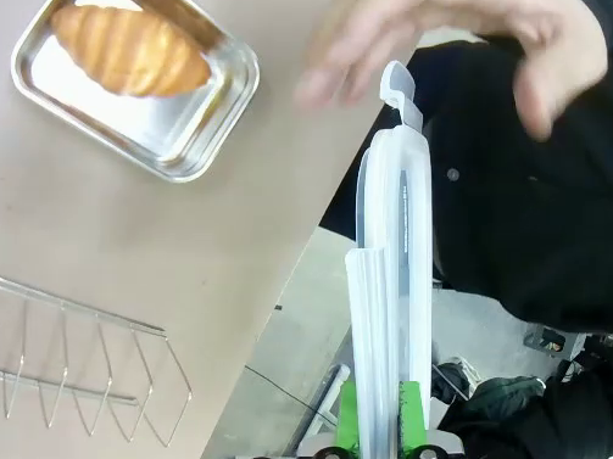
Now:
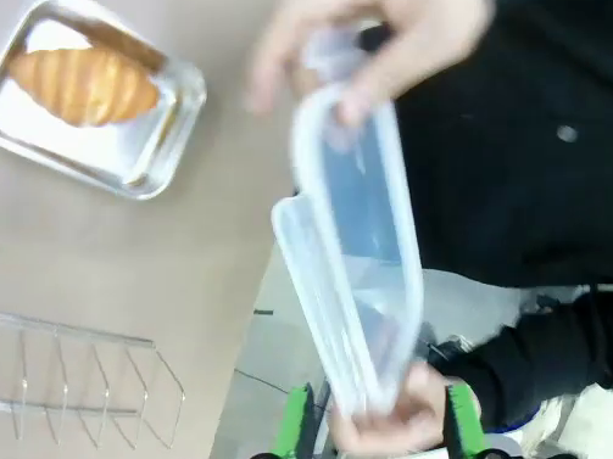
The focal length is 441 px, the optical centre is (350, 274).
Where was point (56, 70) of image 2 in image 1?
[104, 29]
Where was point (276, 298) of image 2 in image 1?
[288, 295]
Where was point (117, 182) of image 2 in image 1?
[151, 158]
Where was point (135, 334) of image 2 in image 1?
[146, 321]
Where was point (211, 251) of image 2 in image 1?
[238, 246]
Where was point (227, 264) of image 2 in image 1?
[252, 262]
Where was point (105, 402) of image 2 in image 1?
[106, 389]
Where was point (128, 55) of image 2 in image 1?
[181, 26]
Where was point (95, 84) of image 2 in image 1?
[144, 51]
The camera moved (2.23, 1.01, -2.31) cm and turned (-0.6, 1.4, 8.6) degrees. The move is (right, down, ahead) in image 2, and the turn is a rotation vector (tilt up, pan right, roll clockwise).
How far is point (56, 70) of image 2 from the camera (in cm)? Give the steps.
Match in image 1: (104, 29)
Lens distortion: too large to triangulate
Estimated depth: about 27.5 cm
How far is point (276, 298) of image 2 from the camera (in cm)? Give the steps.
Match in image 1: (288, 295)
Lens distortion: small
Without the rotation = (288, 295) rotated by (0.6, -1.4, -8.6) degrees = (281, 300)
Parallax in x = 281 - 276 = 5 px, too small to triangulate
Estimated depth: about 164.5 cm
